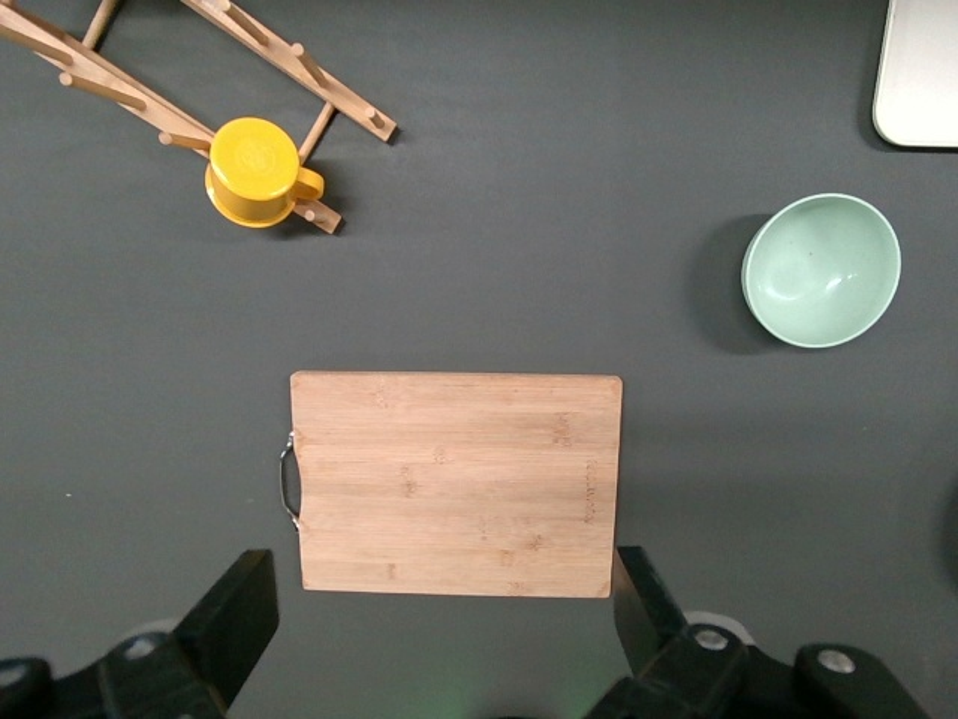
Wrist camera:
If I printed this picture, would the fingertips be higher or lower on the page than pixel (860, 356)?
lower

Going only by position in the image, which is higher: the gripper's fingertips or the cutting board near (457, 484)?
the cutting board near (457, 484)

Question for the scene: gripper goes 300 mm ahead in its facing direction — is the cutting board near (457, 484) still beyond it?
yes

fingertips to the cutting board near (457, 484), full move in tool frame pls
17 mm left, 97 mm down, 425 mm forward

